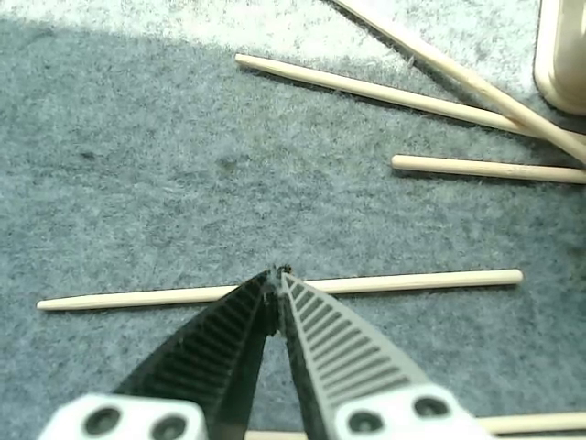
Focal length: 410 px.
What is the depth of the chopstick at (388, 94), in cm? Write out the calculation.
Physical size ≈ 12.5 cm
Edge pixels: (236, 58), (528, 128)
Size in the image = sqrt((528 - 236)^2 + (128 - 58)^2) = 300 px
Depth = focal length * physical size / size in the image = 410 * 12.5 / 300 = 17.1 cm
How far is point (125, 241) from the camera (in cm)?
17.5
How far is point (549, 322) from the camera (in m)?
0.157
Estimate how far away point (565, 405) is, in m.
0.152
